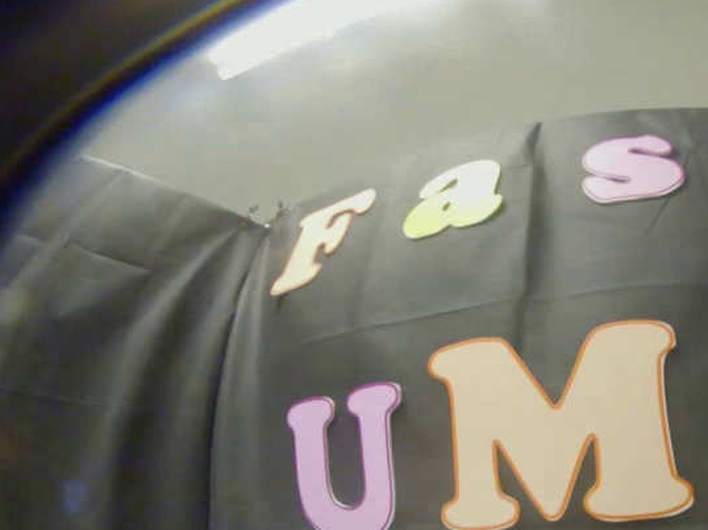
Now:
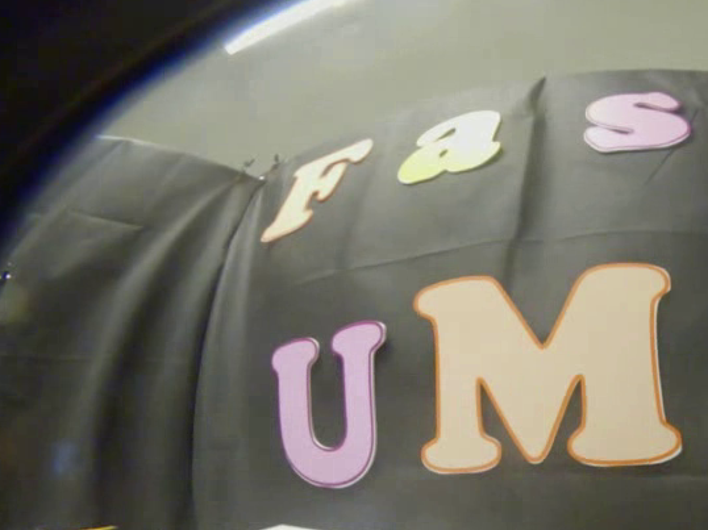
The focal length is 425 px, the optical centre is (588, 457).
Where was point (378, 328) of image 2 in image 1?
[393, 389]
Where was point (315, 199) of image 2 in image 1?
[322, 252]
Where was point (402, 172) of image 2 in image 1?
[407, 227]
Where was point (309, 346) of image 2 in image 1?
[325, 405]
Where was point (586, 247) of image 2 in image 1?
[592, 304]
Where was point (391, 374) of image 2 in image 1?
[408, 435]
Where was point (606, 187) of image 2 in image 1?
[607, 240]
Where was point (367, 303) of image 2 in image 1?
[381, 363]
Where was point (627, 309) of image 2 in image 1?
[634, 367]
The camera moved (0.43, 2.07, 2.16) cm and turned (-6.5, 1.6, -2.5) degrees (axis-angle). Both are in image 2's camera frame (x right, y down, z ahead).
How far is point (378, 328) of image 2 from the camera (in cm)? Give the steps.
In image 1: (393, 389)
Lens distortion: too large to triangulate
Estimated depth ≈ 60.5 cm
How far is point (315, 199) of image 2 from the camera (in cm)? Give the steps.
In image 1: (322, 252)
Lens distortion: too large to triangulate
Estimated depth ≈ 63.7 cm
